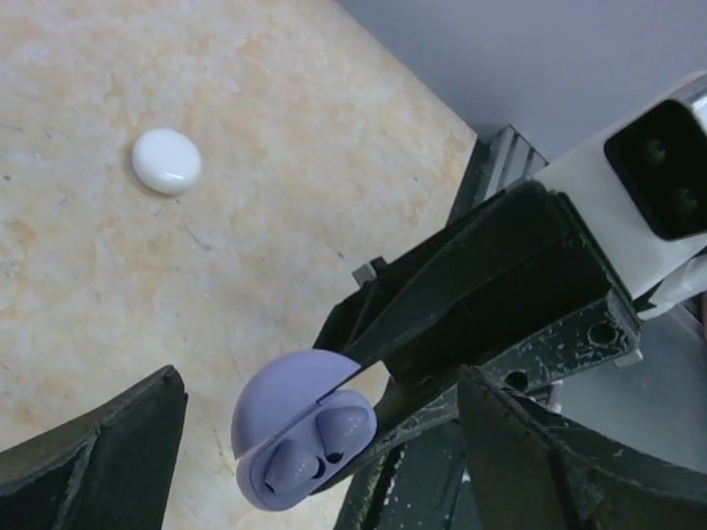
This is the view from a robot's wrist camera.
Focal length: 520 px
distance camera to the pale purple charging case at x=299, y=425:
6 in
